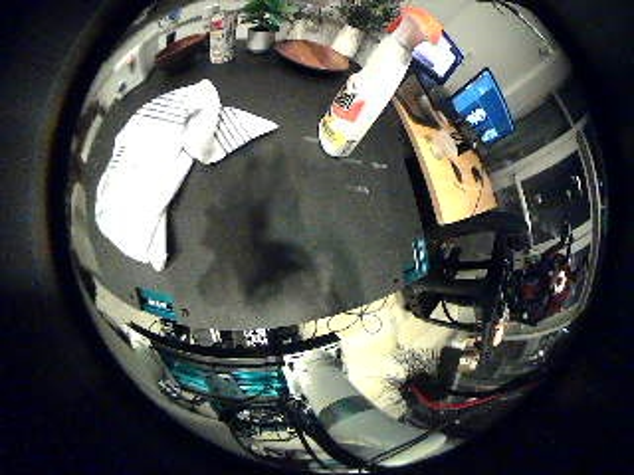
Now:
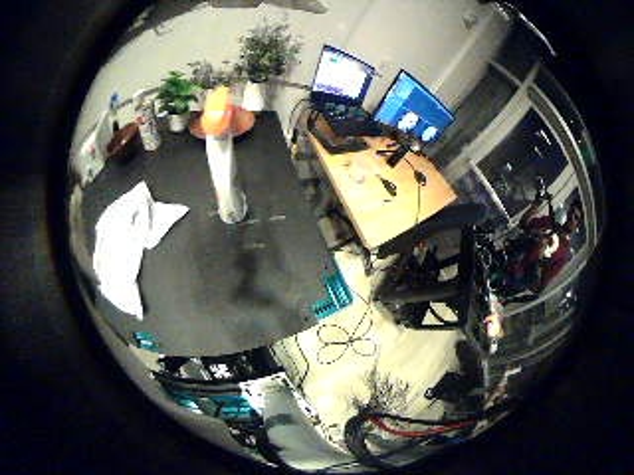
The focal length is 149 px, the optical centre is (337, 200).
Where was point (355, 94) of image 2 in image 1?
[441, 73]
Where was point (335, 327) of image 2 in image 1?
hidden
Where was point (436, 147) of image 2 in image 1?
[487, 151]
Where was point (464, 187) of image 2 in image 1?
[504, 198]
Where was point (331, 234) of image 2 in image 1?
hidden
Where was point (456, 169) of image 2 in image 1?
[501, 179]
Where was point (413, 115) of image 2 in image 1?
[482, 113]
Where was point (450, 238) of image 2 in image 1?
[475, 244]
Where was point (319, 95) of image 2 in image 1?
[414, 63]
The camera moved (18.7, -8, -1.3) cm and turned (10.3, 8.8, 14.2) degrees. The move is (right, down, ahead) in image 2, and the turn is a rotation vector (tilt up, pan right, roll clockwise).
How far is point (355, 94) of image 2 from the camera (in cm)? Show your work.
In image 1: (441, 73)
Lens distortion: too large to triangulate
Depth by eye ≈ 69.7 cm
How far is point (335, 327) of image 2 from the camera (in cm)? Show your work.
In image 1: hidden, so can't triangulate
Depth by eye ≈ 88.2 cm
